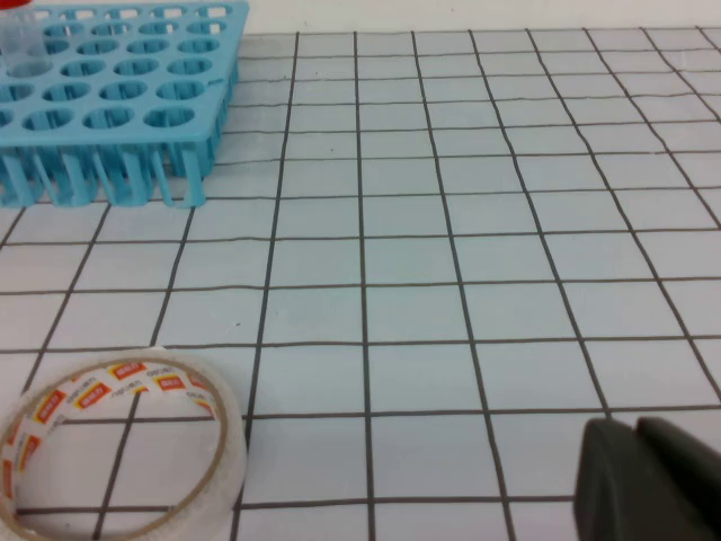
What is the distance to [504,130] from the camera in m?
0.446

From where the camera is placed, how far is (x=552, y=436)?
266 millimetres

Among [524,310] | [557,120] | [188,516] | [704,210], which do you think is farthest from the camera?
[557,120]

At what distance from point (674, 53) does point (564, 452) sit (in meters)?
0.398

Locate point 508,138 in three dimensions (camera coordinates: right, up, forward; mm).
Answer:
(101, 90, 438)

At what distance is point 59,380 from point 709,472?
0.800 feet

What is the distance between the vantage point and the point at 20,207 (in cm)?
39.1

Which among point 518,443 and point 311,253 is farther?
point 311,253

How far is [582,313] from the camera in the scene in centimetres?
31.6

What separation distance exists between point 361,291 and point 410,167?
0.116 metres

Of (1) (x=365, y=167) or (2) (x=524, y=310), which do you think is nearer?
(2) (x=524, y=310)

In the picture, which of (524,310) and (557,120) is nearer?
(524,310)

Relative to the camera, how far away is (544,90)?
48.5 cm

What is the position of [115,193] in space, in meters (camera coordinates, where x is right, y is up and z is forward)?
(-0.135, 0.049, 0.391)

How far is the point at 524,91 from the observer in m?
0.485

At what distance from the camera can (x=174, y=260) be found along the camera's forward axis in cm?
35.2

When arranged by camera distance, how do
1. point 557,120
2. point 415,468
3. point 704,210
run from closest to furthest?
point 415,468 < point 704,210 < point 557,120

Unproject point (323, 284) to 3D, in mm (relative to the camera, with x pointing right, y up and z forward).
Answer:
(-14, -3, 335)

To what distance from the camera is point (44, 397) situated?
266 millimetres

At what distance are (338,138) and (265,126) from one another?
0.051m

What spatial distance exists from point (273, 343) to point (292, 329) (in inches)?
0.45

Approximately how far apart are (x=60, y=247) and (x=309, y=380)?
0.545 feet

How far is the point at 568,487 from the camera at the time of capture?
0.818 feet
